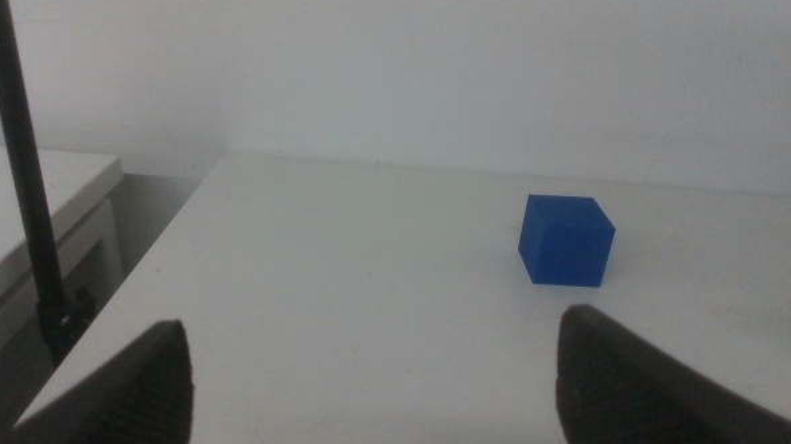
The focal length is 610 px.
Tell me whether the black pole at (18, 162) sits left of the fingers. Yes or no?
yes
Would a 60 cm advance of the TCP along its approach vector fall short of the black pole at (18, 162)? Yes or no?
no
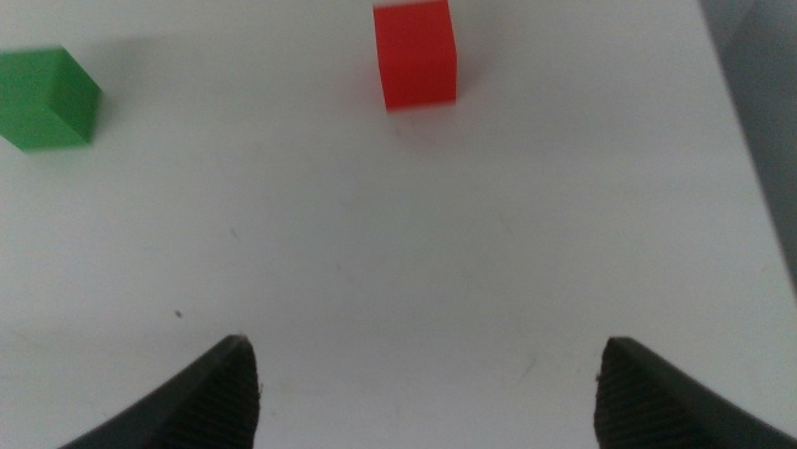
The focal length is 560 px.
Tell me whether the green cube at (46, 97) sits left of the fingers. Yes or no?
yes
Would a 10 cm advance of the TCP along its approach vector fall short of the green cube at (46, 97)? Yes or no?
yes
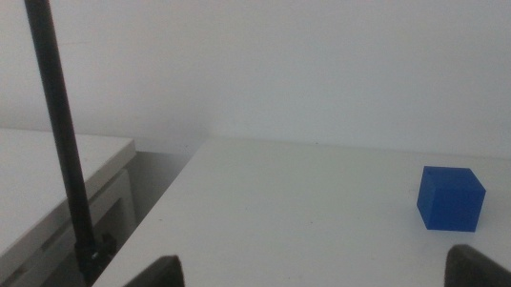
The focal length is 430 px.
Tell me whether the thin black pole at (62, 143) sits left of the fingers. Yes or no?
yes
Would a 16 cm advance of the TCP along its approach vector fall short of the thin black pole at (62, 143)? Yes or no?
yes
